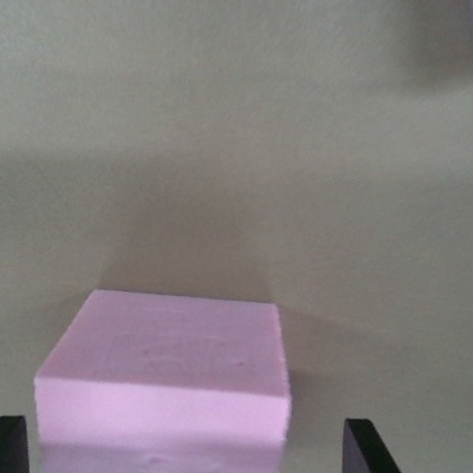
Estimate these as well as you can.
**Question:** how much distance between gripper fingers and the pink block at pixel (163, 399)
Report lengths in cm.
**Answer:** Something like 4.8 cm.

